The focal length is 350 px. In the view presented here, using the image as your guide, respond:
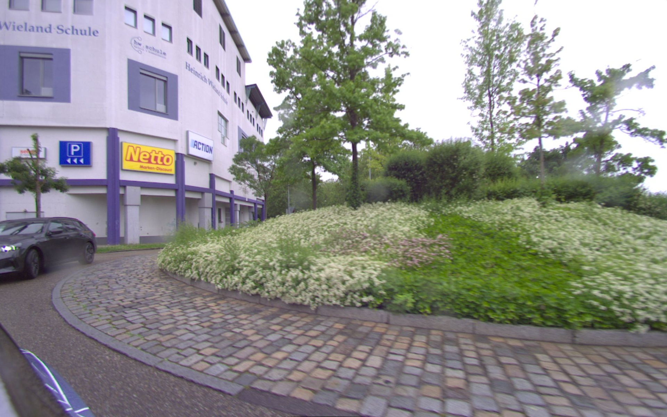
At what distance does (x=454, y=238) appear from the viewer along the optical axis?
6024 millimetres

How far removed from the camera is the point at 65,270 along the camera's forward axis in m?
7.55

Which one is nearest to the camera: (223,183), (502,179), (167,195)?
(502,179)

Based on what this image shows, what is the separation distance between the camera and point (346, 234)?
652cm

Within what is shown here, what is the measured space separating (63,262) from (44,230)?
1.00m

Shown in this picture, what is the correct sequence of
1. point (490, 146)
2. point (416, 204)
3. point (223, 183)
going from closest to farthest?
point (416, 204) < point (490, 146) < point (223, 183)

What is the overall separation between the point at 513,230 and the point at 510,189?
17.9 feet

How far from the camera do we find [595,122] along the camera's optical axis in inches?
461

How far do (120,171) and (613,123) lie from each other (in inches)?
1057

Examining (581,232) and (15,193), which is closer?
(581,232)

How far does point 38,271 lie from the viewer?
7.72 m

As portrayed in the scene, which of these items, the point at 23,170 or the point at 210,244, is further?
the point at 23,170

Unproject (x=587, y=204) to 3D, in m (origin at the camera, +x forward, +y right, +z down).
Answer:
(7.87, 5.89, -0.07)

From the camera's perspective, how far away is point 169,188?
27162 millimetres

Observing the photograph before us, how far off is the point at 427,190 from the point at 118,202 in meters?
22.2

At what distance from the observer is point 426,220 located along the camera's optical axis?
7253mm

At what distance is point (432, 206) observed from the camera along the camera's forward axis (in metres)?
8.50

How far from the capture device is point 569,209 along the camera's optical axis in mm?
7223

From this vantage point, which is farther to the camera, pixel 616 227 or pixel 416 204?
pixel 416 204

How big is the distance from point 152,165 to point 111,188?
11.1 ft

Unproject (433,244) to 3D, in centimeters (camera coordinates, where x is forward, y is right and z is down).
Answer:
(567, 172, 59)

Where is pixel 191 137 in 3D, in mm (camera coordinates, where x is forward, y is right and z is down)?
(28558, -11304, -5562)

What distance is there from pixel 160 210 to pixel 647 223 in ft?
96.4
